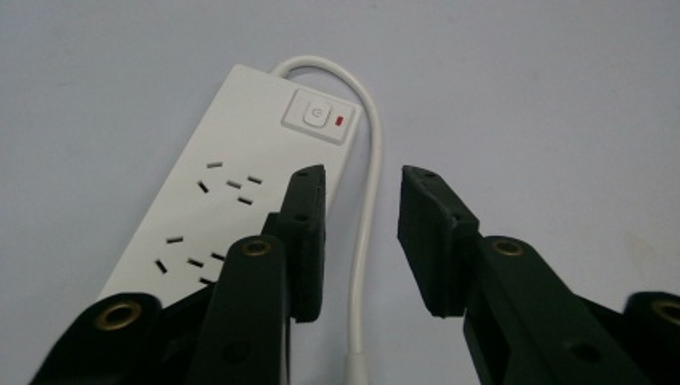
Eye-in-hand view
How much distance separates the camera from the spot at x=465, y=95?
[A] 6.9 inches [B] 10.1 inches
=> B
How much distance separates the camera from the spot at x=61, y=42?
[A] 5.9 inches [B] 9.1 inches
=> B
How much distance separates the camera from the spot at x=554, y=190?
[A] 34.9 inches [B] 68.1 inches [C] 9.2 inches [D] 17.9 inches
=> C
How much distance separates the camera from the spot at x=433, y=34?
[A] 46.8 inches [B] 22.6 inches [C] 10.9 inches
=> C
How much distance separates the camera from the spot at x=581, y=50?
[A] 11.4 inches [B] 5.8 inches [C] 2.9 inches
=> A
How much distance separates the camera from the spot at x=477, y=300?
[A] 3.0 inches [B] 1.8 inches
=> A
